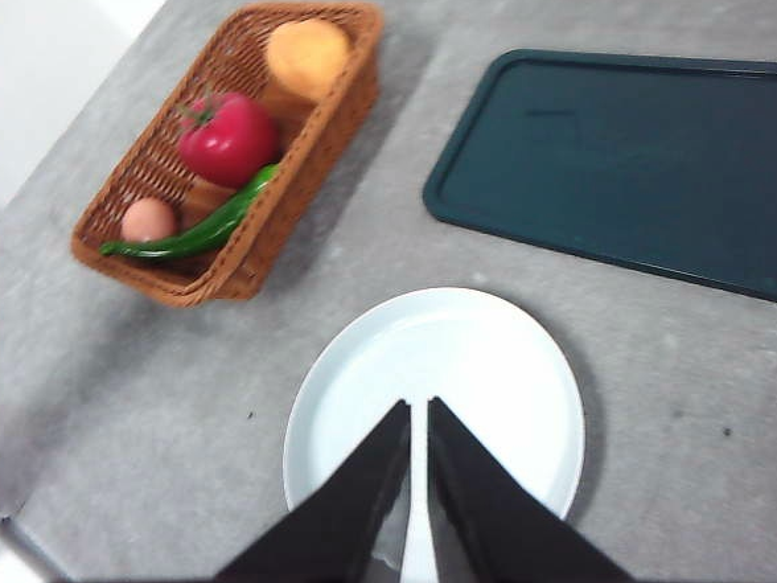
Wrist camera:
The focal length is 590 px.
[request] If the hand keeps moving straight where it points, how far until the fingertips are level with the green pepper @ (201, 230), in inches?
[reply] The approach depth from the fingertips to the green pepper @ (201, 230) is about 13.5 inches.
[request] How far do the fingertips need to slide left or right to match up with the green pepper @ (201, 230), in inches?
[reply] Centering the tool tip on the green pepper @ (201, 230) calls for a sideways translation of 6.6 inches left.
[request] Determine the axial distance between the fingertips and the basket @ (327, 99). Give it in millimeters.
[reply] The axial distance from the jaws to the basket @ (327, 99) is 365 millimeters.
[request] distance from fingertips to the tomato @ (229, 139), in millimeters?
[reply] Straight-line range from the fingertips to the tomato @ (229, 139): 409 millimeters.
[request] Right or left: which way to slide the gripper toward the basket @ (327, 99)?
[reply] Horizontally, the basket @ (327, 99) is offset from the gripper to the left.
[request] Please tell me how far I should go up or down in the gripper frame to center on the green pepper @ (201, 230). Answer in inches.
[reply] In the gripper's frame, the vertical correction needed to align with the green pepper @ (201, 230) is 2.5 inches down.
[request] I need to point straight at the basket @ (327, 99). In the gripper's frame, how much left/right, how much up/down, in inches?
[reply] The alignment correction needed for the basket @ (327, 99) in the end effector's frame is 2.7 inches left and 1.3 inches up.
